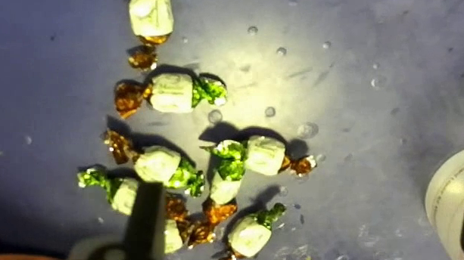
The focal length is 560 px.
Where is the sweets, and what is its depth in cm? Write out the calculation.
Position in the image: (172, 94)
Edges: (114, 98), (225, 88)
Size in the image = sqrt((225 - 114)^2 + (98 - 88)^2) = 111 px
Real size ≈ 5.8 cm
Depth = focal length * real size / size in the image = 560 * 5.8 / 111 = 29.3 cm
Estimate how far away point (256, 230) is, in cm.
32.2
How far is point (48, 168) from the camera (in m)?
0.31
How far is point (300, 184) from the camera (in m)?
0.33
